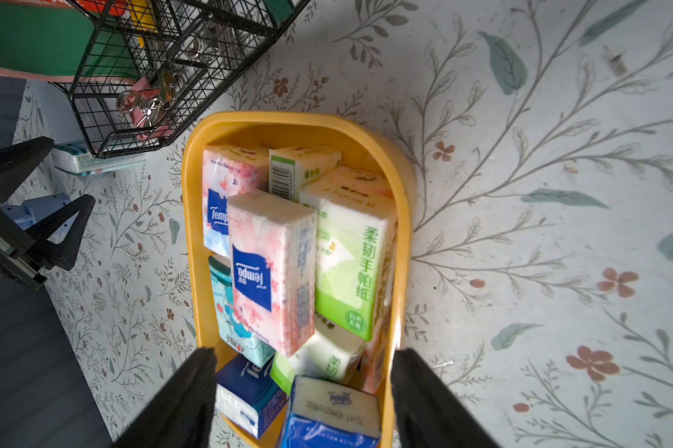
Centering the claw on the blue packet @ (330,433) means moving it 1 cm right and 10 cm down.
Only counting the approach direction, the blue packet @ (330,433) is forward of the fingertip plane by 3 cm.
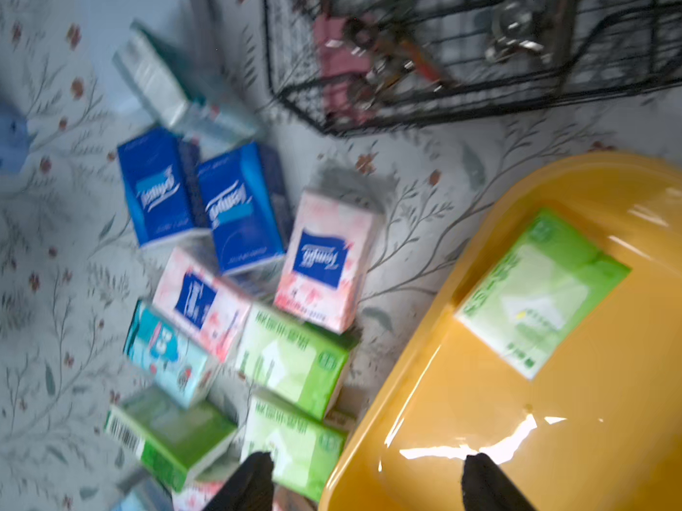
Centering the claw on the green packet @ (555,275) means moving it 9 cm right and 2 cm up.
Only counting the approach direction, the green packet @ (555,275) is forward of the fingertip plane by 8 cm.
